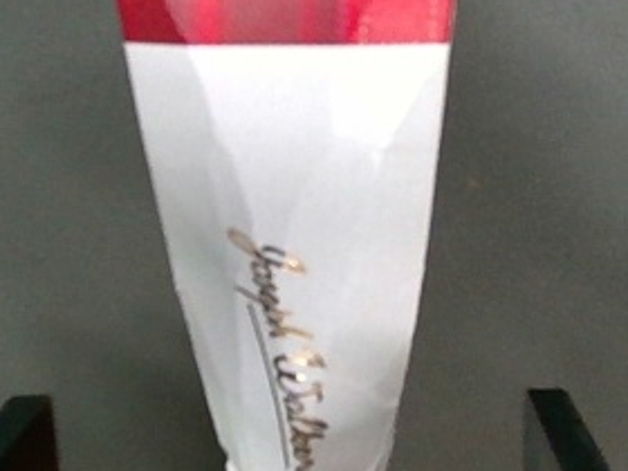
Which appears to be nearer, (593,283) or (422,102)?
(422,102)

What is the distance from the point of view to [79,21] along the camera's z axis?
19.7 centimetres

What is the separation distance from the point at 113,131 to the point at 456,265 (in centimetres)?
8.9

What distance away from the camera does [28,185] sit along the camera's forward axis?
21.5 centimetres

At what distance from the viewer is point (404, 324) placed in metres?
0.108

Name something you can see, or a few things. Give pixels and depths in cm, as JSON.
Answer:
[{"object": "box", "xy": [290, 254], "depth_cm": 9.7}]

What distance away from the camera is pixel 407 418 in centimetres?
23.5

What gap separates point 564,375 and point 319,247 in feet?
0.482

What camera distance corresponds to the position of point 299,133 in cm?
9.3

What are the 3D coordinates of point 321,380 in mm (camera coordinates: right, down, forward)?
(1, 17, 104)

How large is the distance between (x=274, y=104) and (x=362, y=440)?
1.74 inches

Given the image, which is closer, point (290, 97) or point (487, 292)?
point (290, 97)

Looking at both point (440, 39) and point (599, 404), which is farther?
point (599, 404)

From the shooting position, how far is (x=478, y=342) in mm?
224

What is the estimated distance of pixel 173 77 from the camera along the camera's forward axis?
9.5 cm

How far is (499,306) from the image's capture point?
0.219 metres

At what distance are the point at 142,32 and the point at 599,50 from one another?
0.419ft

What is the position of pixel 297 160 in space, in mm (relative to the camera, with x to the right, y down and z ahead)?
(-2, -8, 94)
